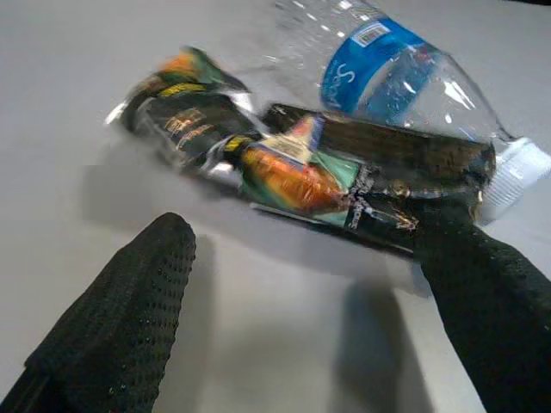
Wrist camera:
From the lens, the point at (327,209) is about 11.7 centimetres away.
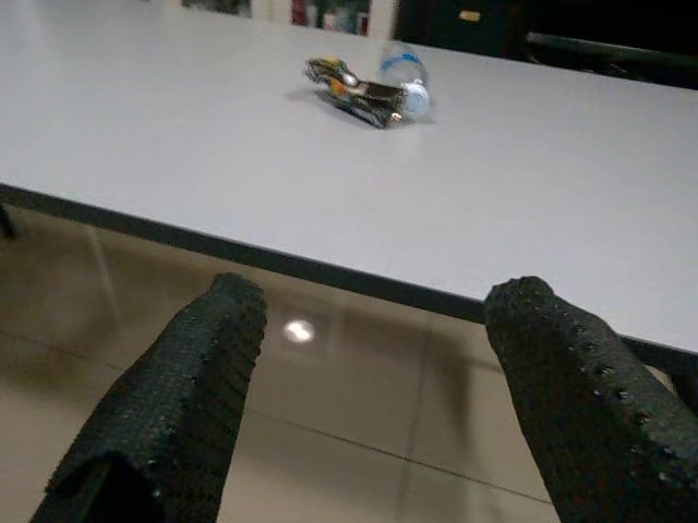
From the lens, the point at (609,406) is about 6.2 centimetres away.
